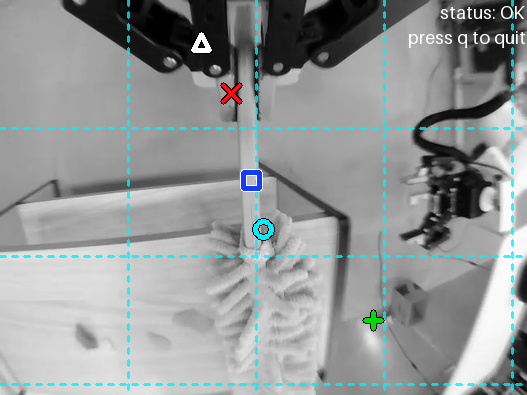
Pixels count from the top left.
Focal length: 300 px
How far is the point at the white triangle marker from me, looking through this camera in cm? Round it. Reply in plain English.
I'd say 9 centimetres.

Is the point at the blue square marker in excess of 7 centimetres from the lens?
yes

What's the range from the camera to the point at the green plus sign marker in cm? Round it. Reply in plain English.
I'd estimate 193 centimetres.

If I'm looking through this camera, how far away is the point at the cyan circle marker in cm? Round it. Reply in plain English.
17 centimetres or so.

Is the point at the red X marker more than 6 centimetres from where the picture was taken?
yes

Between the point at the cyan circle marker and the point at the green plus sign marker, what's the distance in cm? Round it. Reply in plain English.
My estimate is 212 centimetres.

